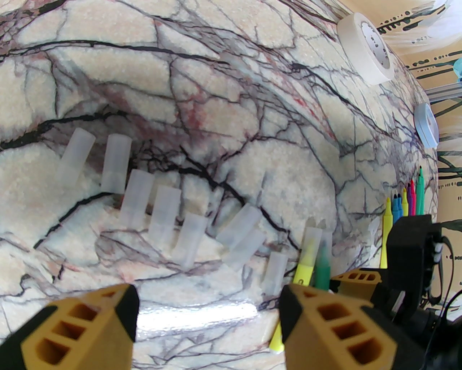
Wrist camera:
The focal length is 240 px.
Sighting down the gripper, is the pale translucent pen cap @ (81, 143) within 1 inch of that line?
No.
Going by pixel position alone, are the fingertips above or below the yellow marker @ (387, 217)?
In the camera image, the fingertips are below the yellow marker @ (387, 217).
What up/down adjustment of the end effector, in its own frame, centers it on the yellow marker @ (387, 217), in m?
The up/down offset of the yellow marker @ (387, 217) from the tool axis, in the tool frame, is 0.088 meters down.
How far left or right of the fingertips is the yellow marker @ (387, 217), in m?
Probably 0.262 meters to the right.
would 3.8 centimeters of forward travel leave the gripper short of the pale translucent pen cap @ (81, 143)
Yes.
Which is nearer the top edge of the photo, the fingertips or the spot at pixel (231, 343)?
The fingertips are nearer the top of the photo than the spot at pixel (231, 343).
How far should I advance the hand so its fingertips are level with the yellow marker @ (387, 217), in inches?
Estimated 5.4 inches.
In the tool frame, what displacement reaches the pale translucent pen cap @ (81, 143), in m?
It's 0.070 meters to the left, 0.042 meters up and 0.068 meters forward.
